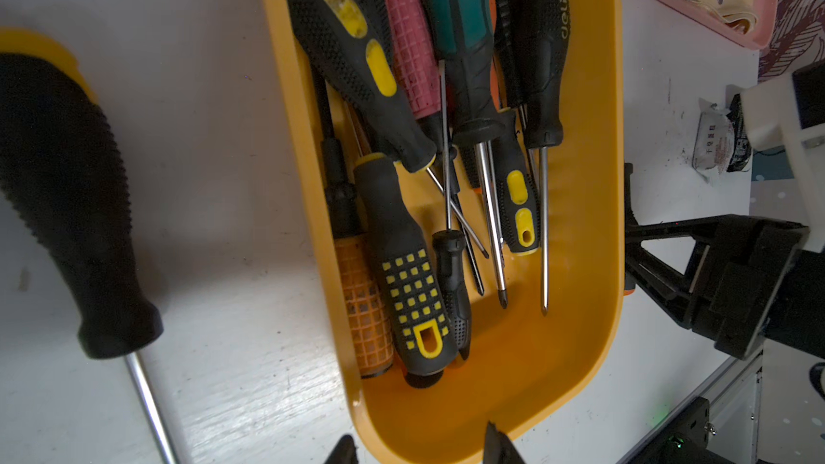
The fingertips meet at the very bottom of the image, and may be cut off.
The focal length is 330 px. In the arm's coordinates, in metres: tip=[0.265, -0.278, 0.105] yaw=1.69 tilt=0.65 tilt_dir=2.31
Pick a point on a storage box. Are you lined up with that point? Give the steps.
Storage box: pixel (586, 280)
Spot straight below the gripper: (332, 348)
Offset right in the image ≈ 0.136 m
Offset up in the image ≈ 0.030 m
Image right, in the arm's axes = (cos(yaw), sin(yaw)) = (cos(1.69), sin(1.69)) = (-0.119, 0.993)
Image up, in the arm's axes = (-sin(yaw), cos(yaw)) = (-0.993, -0.119)
Move = offset right × image right + offset up × image up = 0.136 × (-0.119, 0.993) + 0.030 × (-0.993, -0.119) = (-0.046, 0.131) m
Goal = tip + move = (0.265, -0.278) + (-0.046, 0.131) = (0.219, -0.147) m
Distance to move = √((-0.046)² + 0.131²) = 0.139 m
Lined up (within 0.02 m)? 0.139 ≥ 0.02, so no
